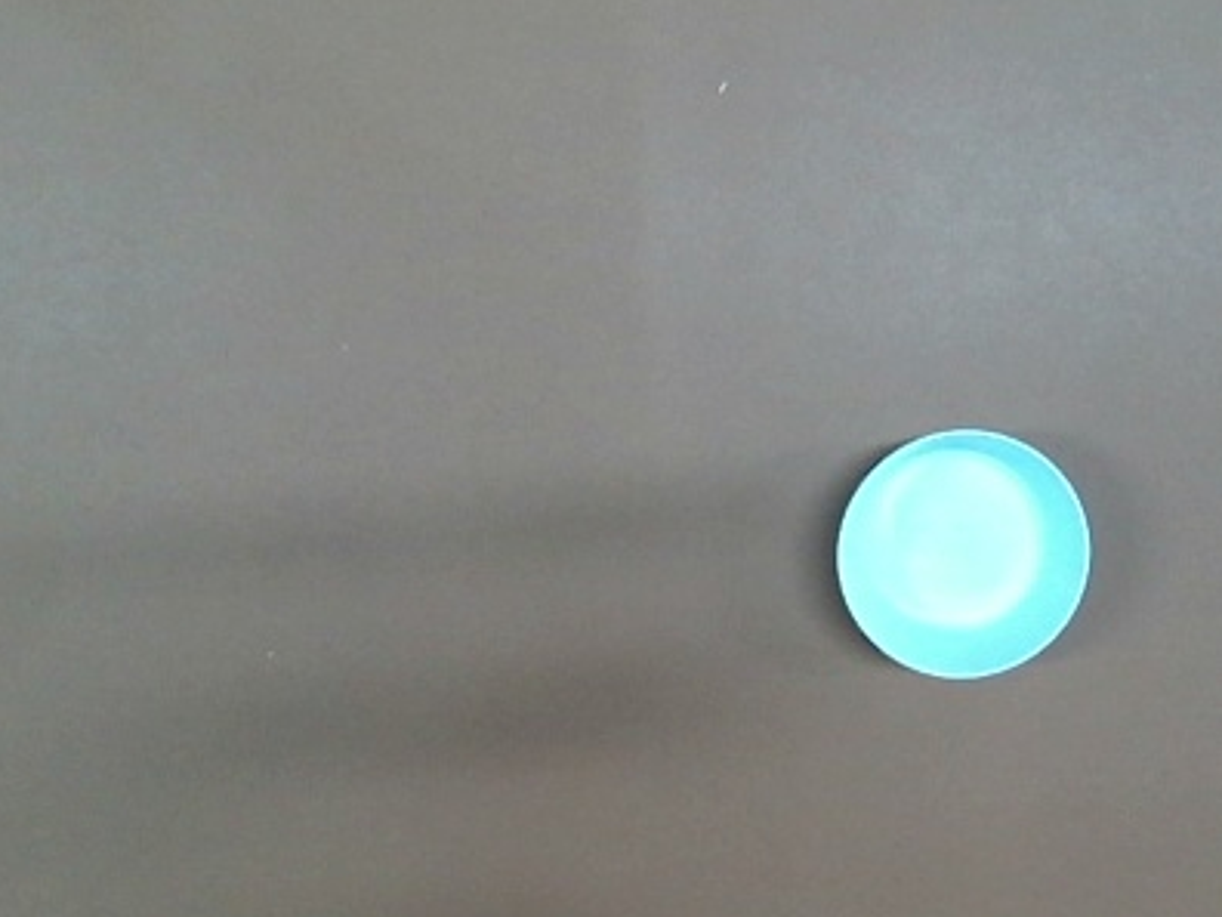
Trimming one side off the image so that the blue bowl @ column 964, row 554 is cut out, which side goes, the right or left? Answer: right
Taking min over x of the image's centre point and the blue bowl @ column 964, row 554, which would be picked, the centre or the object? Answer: the centre
